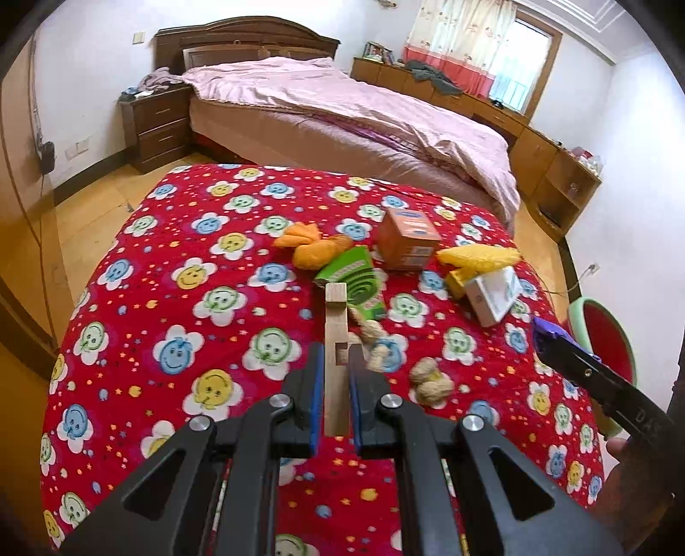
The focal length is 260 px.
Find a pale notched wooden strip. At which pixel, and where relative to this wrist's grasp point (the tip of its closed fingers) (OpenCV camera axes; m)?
(334, 343), offset (-0.002, -0.007, -0.012)

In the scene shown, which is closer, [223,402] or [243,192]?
[223,402]

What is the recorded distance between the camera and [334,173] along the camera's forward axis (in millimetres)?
375

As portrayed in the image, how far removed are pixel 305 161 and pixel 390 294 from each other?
973 mm

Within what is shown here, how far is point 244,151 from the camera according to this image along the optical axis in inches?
46.86

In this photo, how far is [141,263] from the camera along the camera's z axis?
20.2 centimetres

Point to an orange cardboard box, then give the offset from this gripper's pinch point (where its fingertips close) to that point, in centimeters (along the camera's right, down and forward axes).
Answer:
(409,238), offset (6.3, -7.6, 10.1)

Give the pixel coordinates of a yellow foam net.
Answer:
[480, 258]

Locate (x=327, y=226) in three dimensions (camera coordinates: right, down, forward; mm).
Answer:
(-14, -62, 287)

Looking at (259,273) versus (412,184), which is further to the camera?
(412,184)

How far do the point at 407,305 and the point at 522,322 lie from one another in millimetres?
157

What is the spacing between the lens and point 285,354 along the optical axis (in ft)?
0.600

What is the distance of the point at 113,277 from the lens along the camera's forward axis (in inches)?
7.17

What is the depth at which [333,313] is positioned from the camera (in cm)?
13.1

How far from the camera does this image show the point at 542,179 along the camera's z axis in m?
1.995

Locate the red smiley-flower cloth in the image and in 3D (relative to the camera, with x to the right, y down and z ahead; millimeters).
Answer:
[171, 299], at (-140, 14, 186)

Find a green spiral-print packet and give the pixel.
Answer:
(355,278)

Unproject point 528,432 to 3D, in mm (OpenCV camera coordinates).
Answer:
(171, 136, 164)

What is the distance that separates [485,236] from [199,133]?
1.692 m

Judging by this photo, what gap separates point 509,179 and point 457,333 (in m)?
0.827

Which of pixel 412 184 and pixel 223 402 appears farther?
pixel 412 184

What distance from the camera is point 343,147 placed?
913 mm
